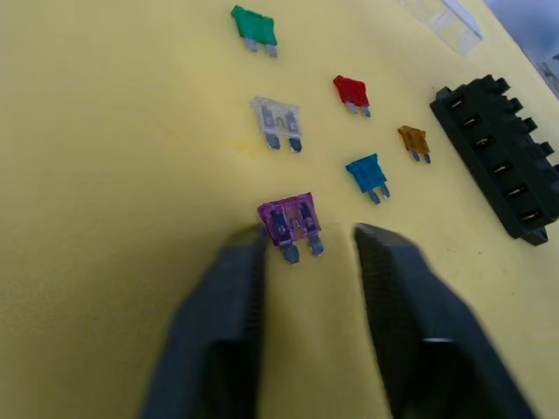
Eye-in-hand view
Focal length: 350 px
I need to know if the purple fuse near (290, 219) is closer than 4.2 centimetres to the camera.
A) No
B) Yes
A)
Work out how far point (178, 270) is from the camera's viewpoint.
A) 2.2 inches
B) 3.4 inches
B)
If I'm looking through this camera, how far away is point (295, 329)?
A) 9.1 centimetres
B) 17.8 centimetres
A)
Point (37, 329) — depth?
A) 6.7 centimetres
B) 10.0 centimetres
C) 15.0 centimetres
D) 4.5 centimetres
A)
